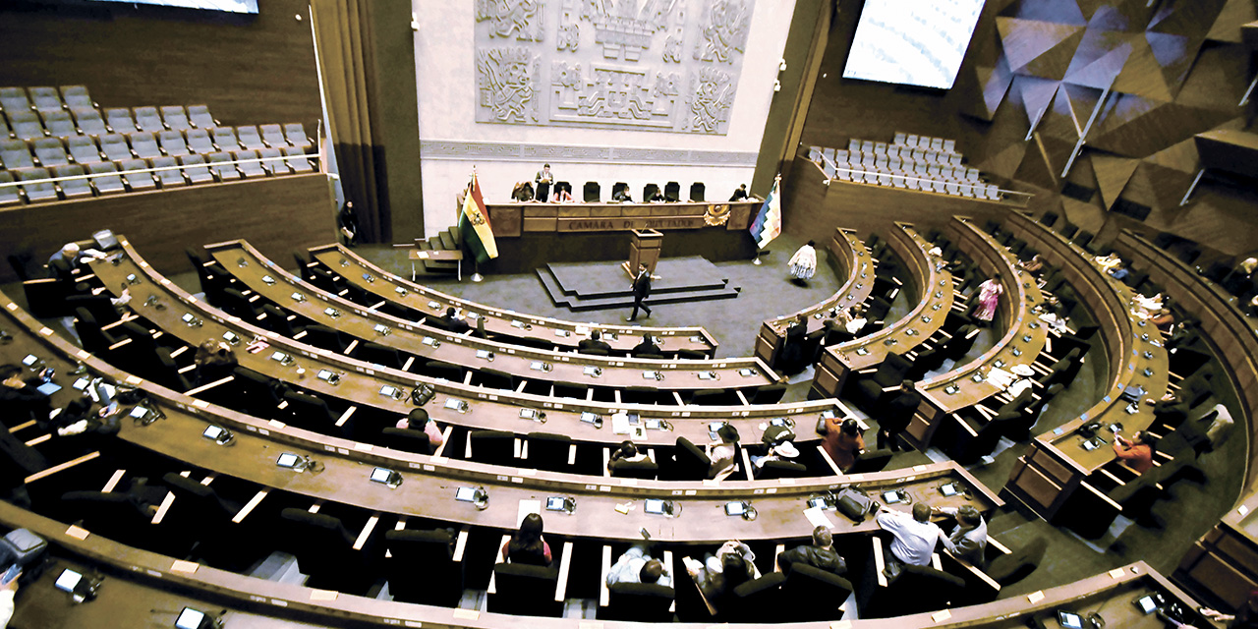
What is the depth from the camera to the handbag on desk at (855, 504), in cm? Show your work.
Edge pixels: (839, 492), (867, 514)
Physical size across the view ≈ 29.0 cm
Apparent size = √((867 − 839)² + (514 − 492)²) = 36 px
Focal length ≈ 520 px
Distance from the camera = focal length × physical size / apparent size = 520 × 29.0 / 36 = 418.9 cm
